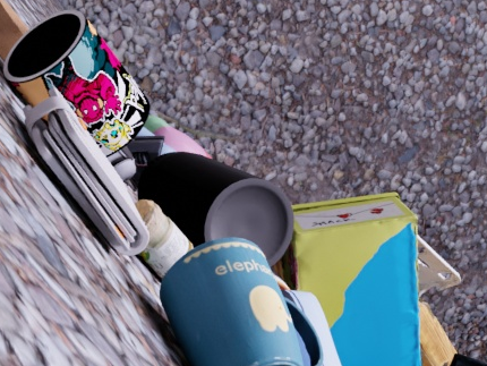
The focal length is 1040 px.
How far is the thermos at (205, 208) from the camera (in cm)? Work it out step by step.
Edges: (139, 177), (292, 237)
True span across the line of sight ≈ 15.4 cm
Span in the image = √((292 − 139)² + (237 − 177)²) = 164 px
Depth = focal length × true span ÷ span in the image = 1040 × 15.4 ÷ 164 = 97.7 cm
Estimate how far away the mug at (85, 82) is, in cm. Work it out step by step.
Edges: (24, 33), (145, 121)
True span across the line of sight ≈ 12.9 cm
Span in the image = √((145 − 24)² + (121 − 33)²) = 150 px
Depth = focal length × true span ÷ span in the image = 1040 × 12.9 ÷ 150 = 89.4 cm
